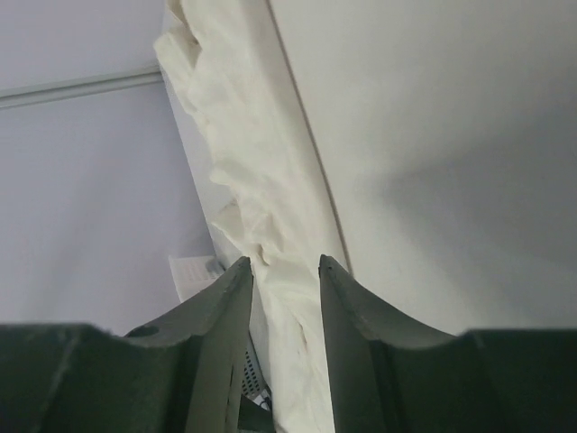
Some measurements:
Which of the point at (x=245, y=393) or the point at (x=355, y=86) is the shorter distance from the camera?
point at (x=355, y=86)

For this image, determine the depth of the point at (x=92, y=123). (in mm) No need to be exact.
772

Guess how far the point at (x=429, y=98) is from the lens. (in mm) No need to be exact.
121

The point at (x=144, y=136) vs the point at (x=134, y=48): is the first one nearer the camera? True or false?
false

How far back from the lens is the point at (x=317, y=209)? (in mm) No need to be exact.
225

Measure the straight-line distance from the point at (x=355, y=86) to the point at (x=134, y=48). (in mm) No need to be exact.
641

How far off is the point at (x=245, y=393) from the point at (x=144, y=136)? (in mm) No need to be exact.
615

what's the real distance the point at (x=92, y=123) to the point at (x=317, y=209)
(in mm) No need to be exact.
741

